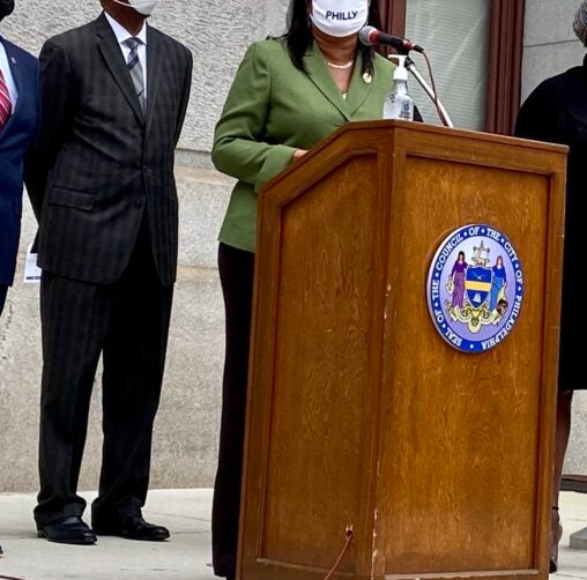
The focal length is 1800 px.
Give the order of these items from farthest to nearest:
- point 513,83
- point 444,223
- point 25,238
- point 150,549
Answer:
1. point 513,83
2. point 25,238
3. point 150,549
4. point 444,223

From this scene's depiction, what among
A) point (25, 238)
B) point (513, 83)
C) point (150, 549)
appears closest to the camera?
point (150, 549)

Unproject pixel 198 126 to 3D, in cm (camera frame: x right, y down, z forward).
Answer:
(-45, -78, 857)

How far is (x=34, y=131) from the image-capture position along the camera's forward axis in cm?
596

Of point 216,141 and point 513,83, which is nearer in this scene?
point 216,141

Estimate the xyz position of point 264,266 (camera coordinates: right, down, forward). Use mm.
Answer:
(-82, -66, 5051)

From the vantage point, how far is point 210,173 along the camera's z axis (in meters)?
8.64

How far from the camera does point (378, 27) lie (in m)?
5.48

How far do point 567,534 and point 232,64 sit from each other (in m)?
2.82

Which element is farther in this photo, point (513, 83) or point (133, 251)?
point (513, 83)

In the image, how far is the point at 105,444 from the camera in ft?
22.3

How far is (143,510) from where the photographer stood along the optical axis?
7.47 m

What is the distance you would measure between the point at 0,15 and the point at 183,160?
275cm

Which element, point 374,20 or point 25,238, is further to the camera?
point 25,238

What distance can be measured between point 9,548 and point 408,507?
1821mm

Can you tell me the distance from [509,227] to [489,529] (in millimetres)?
830

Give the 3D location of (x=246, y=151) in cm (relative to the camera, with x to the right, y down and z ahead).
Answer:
(-14, -41, 532)

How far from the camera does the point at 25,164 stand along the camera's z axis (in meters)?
6.56

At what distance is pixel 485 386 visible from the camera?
194 inches

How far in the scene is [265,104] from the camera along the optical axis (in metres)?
5.43

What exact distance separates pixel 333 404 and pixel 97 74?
7.24 feet

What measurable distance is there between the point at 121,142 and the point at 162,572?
171cm

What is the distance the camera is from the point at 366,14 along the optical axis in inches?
215
